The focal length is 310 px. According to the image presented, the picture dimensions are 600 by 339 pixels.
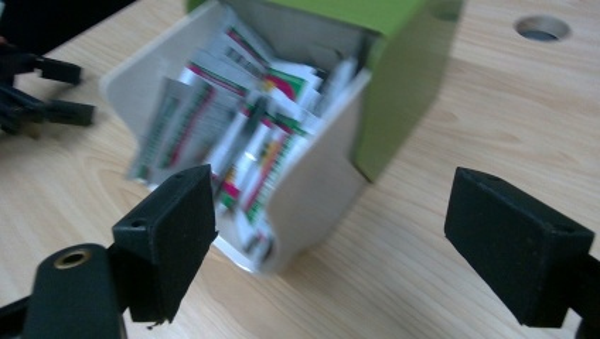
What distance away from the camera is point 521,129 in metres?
0.251

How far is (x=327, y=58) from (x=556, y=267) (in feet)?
0.639

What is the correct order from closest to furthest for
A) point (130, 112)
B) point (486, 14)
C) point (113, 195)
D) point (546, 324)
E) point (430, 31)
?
1. point (546, 324)
2. point (430, 31)
3. point (130, 112)
4. point (113, 195)
5. point (486, 14)

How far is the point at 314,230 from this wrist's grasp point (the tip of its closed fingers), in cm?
8.5

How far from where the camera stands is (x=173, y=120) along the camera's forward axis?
8.15 inches

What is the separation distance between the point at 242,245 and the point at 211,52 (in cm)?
13.7

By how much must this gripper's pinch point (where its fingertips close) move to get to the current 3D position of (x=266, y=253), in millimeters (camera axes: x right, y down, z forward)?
(-25, 34, 42)

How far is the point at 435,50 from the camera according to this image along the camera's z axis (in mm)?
209

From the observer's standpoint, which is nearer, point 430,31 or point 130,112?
point 430,31

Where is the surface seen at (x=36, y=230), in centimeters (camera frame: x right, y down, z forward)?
(-22.7, 5.2, 26.3)

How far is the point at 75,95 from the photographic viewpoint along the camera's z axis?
37.2cm

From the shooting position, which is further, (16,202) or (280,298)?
(16,202)

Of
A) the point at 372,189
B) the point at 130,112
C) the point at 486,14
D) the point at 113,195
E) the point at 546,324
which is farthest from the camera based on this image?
the point at 486,14

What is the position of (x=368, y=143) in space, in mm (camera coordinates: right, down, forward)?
(41, -16, 181)

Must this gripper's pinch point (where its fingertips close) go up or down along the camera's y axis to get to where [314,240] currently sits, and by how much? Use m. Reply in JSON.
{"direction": "down", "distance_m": 0.039}

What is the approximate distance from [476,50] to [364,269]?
26.0 centimetres

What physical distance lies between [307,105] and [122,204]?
0.606ft

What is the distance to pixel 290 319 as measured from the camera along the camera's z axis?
0.194 m

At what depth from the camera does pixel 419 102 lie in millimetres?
238

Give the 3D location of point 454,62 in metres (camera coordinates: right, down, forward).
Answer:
(0.158, -0.109, 0.308)

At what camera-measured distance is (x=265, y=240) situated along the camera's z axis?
6.17 inches

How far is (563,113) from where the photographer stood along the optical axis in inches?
9.97

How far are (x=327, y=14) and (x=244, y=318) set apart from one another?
0.613ft

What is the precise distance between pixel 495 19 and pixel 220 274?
0.388m

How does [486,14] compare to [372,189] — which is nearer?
[372,189]

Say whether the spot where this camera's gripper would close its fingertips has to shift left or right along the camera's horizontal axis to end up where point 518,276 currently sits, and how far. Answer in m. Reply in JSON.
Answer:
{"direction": "right", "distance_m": 0.040}

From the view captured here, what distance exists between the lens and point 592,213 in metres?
0.204
